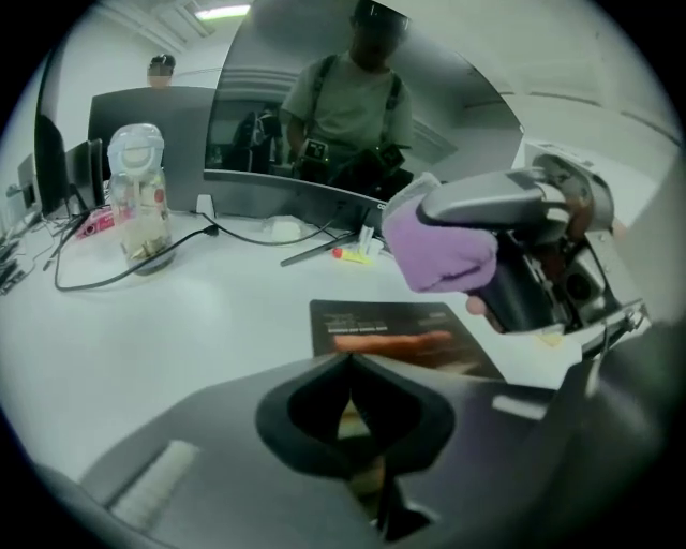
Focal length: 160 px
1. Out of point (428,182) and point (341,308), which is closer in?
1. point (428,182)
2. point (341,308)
1.
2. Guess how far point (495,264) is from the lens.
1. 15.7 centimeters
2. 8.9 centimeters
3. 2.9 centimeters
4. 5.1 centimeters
2.
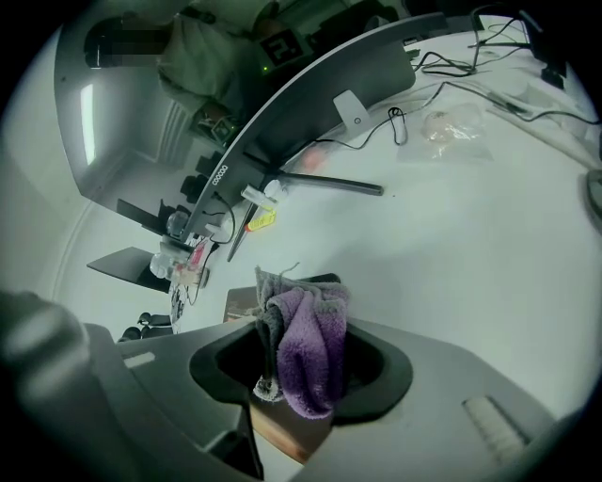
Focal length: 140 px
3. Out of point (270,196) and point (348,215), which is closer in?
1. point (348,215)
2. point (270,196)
1.
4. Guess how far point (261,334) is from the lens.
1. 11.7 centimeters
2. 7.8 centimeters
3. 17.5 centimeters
2.
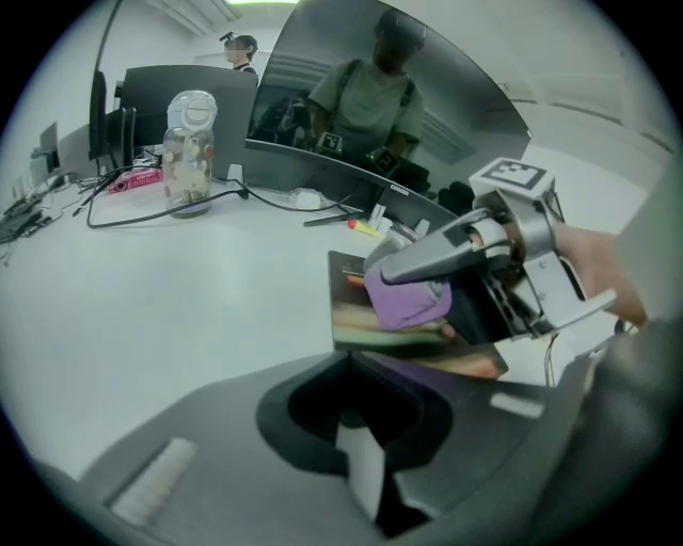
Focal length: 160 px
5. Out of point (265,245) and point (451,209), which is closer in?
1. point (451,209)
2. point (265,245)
2.
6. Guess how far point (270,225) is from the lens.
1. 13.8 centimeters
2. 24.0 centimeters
2.
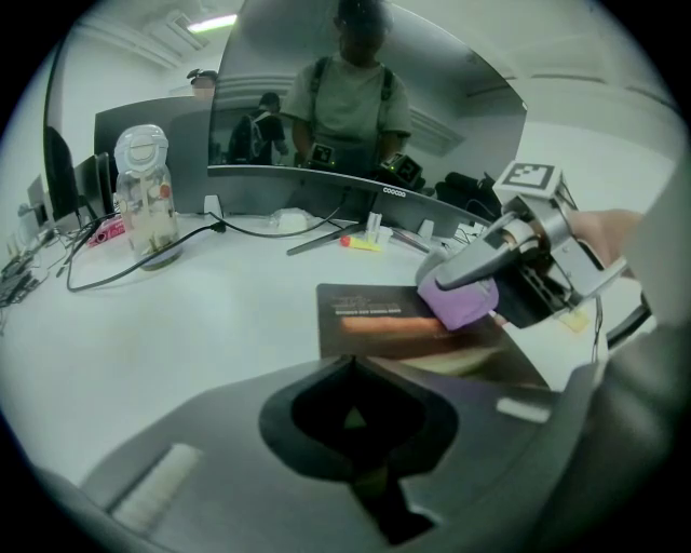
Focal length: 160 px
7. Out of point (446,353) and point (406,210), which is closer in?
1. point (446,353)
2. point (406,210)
1.
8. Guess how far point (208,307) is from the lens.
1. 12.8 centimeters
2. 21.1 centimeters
1.
